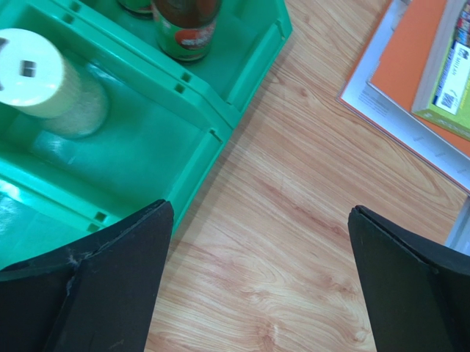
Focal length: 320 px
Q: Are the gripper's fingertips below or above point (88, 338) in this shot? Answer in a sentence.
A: In the shot, the gripper's fingertips are above point (88, 338).
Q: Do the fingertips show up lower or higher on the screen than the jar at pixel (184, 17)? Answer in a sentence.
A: The fingertips are lower in the image.
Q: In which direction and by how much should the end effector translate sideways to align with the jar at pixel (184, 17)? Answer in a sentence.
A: The lateral move that lines the hand up with the jar at pixel (184, 17) is 0.056 meters left.
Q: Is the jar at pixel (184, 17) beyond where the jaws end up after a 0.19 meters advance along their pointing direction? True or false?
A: False.
